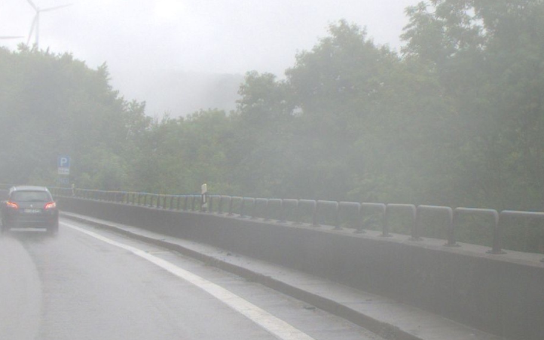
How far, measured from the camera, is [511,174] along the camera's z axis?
60296mm

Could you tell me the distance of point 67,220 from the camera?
62.5m

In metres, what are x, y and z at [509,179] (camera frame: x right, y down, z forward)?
(6.95, 0.29, 60.27)

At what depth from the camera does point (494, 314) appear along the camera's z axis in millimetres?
19121

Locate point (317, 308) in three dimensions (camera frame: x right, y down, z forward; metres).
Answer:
(0.57, 1.70, 25.39)

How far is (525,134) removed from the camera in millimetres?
67934

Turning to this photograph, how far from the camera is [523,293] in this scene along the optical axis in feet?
60.0

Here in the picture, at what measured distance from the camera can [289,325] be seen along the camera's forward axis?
2221cm

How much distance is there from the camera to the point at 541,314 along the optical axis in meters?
17.4

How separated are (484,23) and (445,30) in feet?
13.4

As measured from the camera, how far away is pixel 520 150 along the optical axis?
73962 millimetres

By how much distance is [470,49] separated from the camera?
61.2 meters

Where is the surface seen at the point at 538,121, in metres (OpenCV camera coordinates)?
(7.96, -1.45, 61.64)
